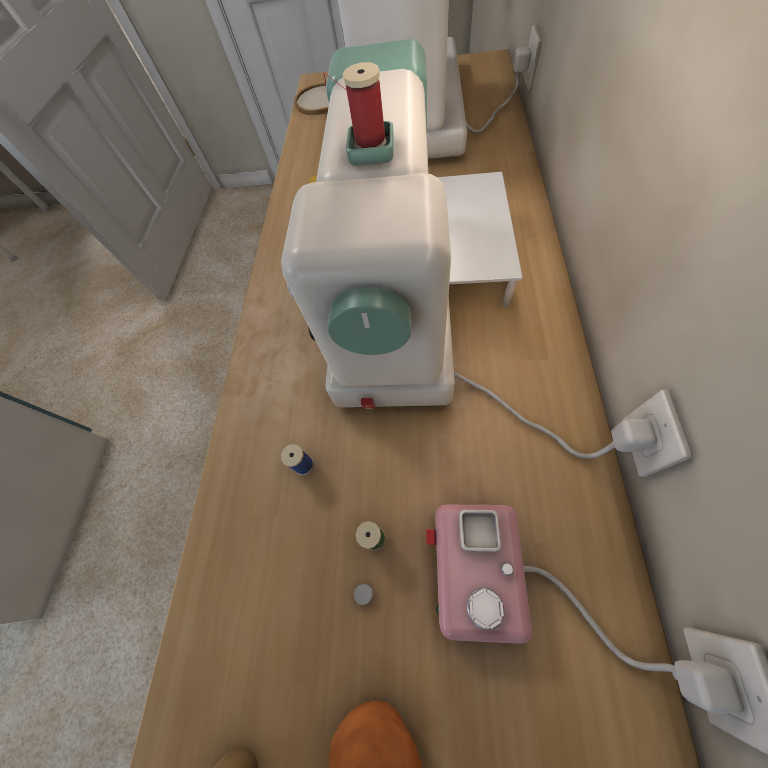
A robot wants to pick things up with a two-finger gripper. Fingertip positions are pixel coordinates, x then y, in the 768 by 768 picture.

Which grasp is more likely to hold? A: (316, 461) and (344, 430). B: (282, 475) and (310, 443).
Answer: B

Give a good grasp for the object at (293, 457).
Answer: [[286, 476], [311, 447]]

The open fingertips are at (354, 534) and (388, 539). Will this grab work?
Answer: Yes

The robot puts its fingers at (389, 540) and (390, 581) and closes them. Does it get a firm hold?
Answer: No

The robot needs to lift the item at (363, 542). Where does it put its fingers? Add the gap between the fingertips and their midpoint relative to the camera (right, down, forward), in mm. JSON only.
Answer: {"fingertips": [[362, 557], [380, 516]], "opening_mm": 49, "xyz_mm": [-14, 179, 425]}

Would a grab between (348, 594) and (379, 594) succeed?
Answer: Yes

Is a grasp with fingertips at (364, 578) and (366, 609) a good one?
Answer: Yes

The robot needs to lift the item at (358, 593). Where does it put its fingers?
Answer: [[358, 575], [369, 613]]

